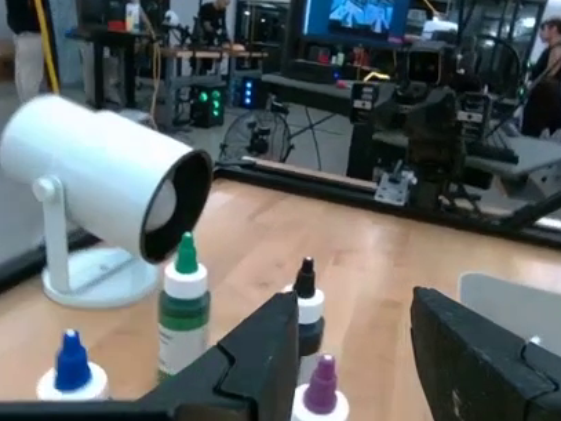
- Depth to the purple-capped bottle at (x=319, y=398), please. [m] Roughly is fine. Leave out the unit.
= 0.19
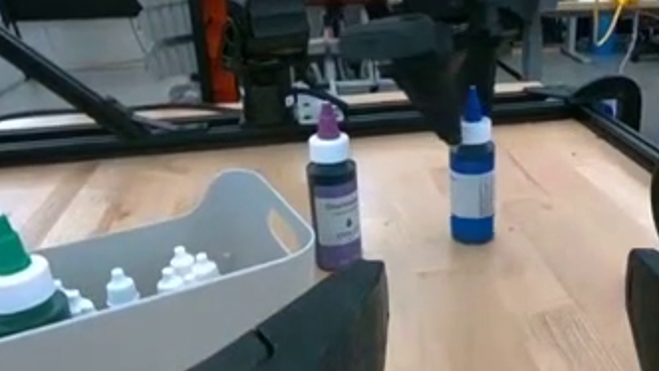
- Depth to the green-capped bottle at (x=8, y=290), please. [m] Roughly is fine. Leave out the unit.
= 0.30
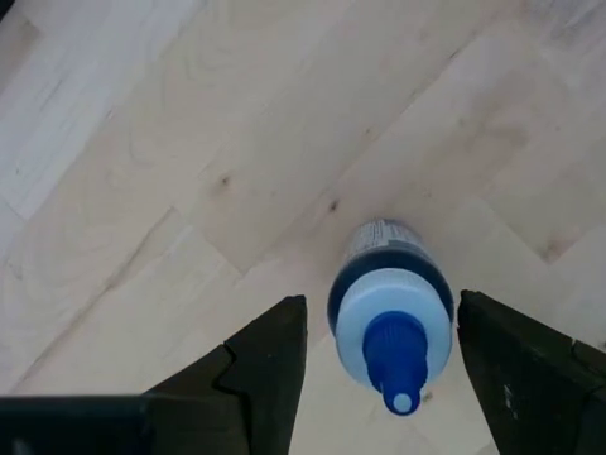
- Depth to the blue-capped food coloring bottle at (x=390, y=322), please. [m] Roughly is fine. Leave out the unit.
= 0.09
